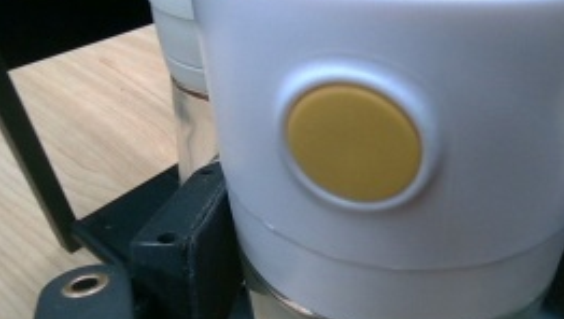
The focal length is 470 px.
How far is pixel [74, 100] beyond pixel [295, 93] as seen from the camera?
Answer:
34.9 cm
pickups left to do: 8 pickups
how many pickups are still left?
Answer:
8 pickups
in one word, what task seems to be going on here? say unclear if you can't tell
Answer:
unclear
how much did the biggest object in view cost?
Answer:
can't tell from the photo
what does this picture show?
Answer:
a close-up of a white cylindrical container with a round yellow button-like spot, with a similar container behind it, some black parts and a light wood-look surface.
